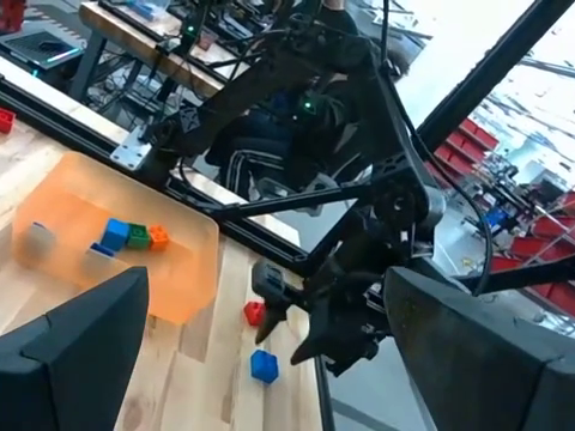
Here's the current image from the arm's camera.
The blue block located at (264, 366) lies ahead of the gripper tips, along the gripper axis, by 324 millimetres.
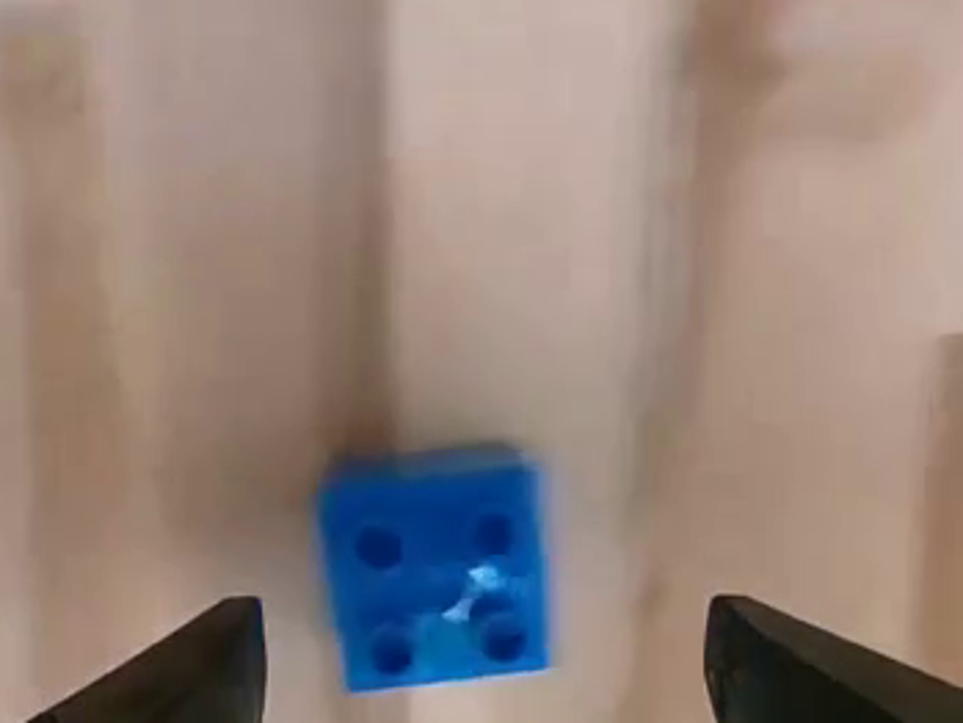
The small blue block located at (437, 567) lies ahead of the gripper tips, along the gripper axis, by 20 millimetres.
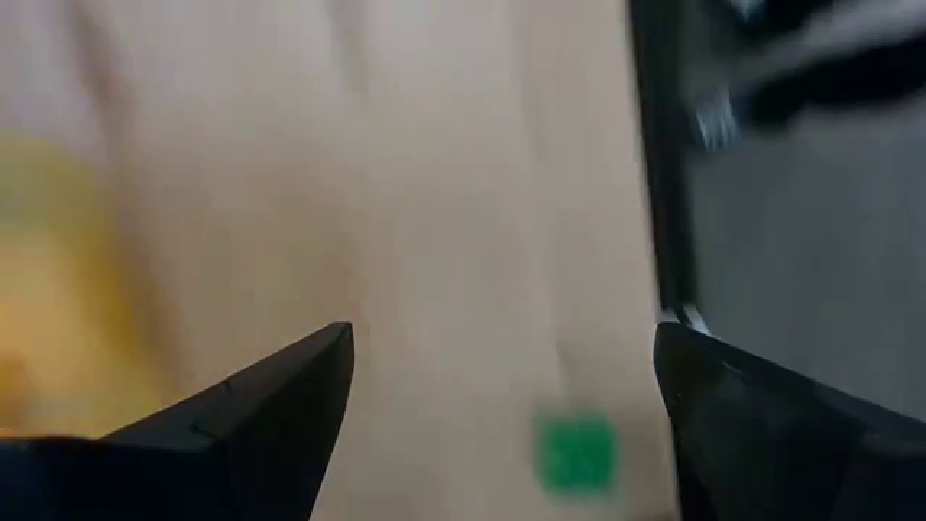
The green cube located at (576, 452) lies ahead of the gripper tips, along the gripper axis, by 99 millimetres.
